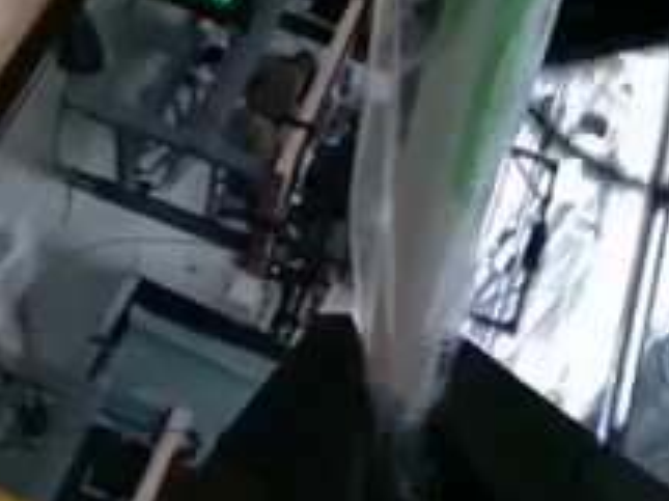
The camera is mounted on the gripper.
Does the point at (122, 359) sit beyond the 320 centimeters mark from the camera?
Yes
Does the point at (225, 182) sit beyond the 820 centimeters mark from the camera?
No
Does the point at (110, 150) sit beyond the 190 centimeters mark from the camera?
Yes
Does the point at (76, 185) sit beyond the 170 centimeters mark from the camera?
Yes
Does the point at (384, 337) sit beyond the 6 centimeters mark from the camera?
Yes
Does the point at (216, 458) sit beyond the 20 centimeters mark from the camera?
No
